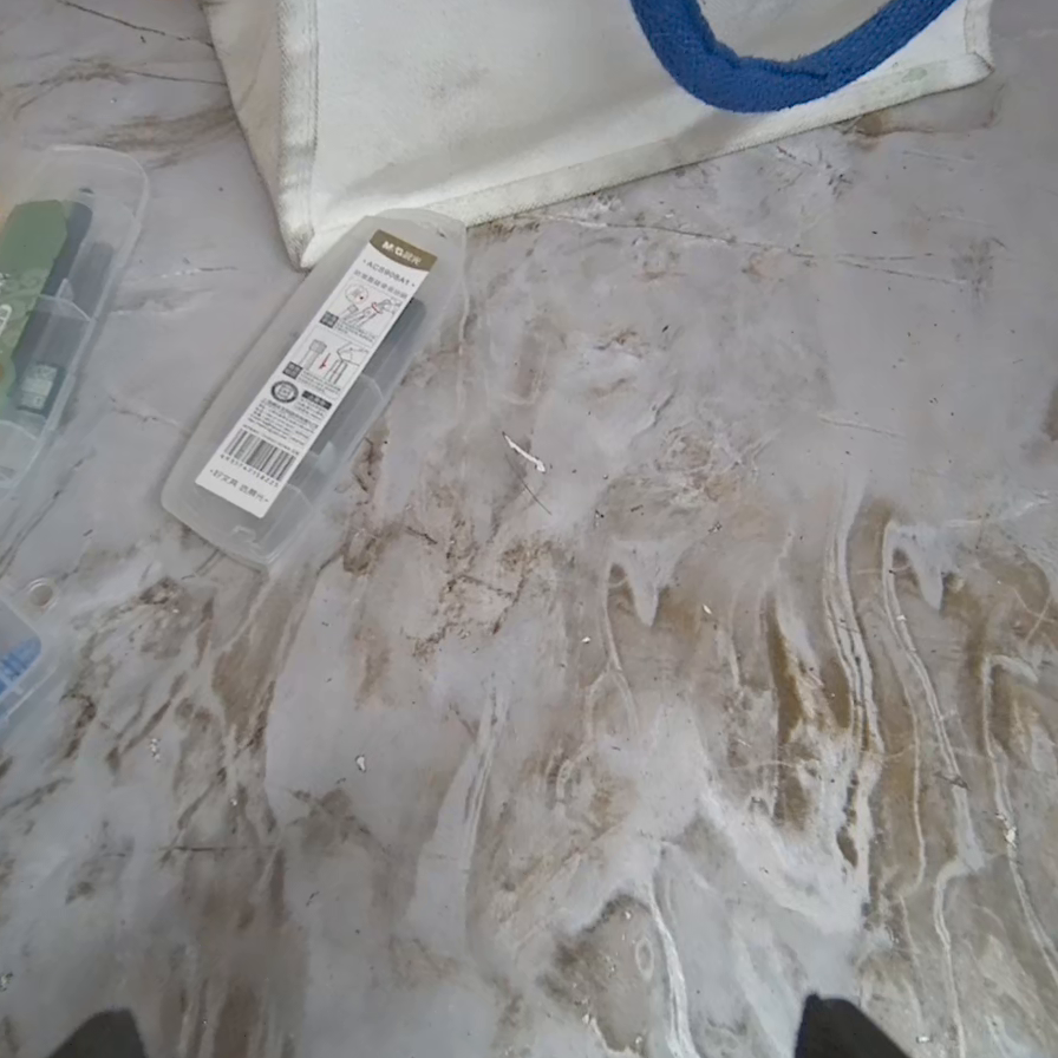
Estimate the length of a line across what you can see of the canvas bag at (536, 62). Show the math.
Physical span ≈ 32.1 cm
Opposite edges: (222, 62), (988, 62)
Span in pixels = 988 - 222 = 766 px
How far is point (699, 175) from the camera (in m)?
0.320
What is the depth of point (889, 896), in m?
0.221
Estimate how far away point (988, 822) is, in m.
0.230
